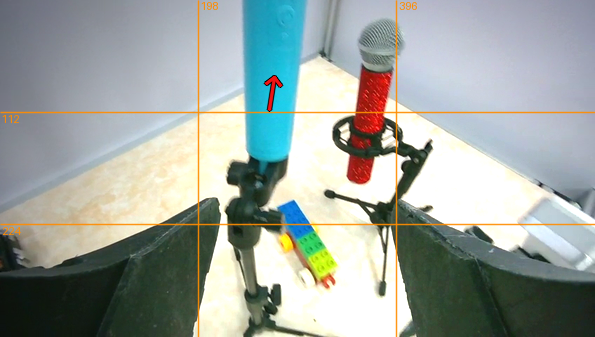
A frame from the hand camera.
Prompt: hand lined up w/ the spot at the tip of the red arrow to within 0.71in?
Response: no

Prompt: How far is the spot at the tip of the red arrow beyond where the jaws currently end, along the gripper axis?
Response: about 2.7in

